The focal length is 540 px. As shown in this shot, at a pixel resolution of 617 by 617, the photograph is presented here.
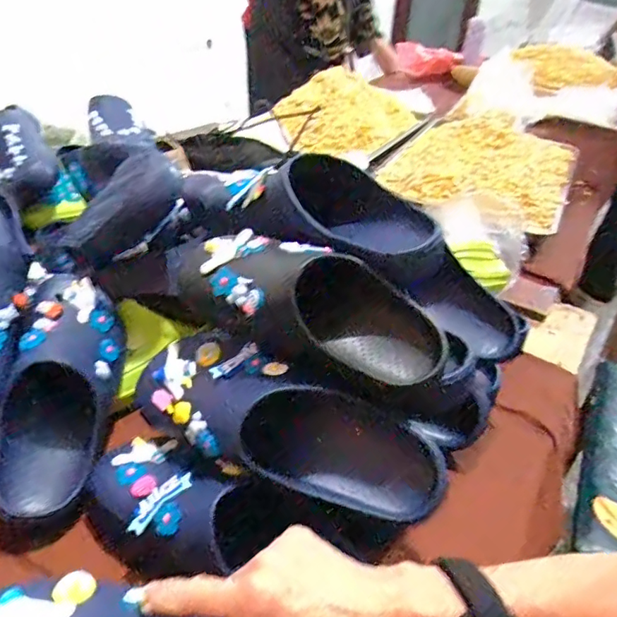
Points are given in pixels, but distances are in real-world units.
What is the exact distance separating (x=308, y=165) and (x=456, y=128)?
3.163 feet

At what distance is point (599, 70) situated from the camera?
193.5cm

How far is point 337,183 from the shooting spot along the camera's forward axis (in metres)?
0.523

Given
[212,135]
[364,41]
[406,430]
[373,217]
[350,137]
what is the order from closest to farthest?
[406,430]
[373,217]
[212,135]
[350,137]
[364,41]

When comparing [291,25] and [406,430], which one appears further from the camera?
[291,25]

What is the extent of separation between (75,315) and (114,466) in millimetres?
170

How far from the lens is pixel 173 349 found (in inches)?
21.23

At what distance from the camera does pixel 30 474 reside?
0.503m

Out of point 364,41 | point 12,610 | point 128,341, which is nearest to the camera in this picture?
point 12,610

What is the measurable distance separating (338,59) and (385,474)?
145.9 centimetres

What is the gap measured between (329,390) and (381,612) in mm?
202

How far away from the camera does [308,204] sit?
52.1 cm

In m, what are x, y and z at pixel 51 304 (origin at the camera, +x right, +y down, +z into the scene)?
(-0.271, -0.004, 0.568)

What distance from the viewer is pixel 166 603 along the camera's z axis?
1.020 feet

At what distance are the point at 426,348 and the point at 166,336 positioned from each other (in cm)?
32.8

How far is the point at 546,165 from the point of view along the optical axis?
4.368 feet

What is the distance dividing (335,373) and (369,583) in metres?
0.186

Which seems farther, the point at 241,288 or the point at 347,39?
the point at 347,39

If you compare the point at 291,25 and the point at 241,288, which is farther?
the point at 291,25

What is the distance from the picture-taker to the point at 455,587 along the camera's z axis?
31.2 centimetres

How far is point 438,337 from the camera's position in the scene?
0.478 m

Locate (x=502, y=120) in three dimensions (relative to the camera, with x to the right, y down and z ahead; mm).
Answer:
(558, -540, 1547)

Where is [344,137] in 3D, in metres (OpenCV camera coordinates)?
(0.084, -0.403, 1.269)
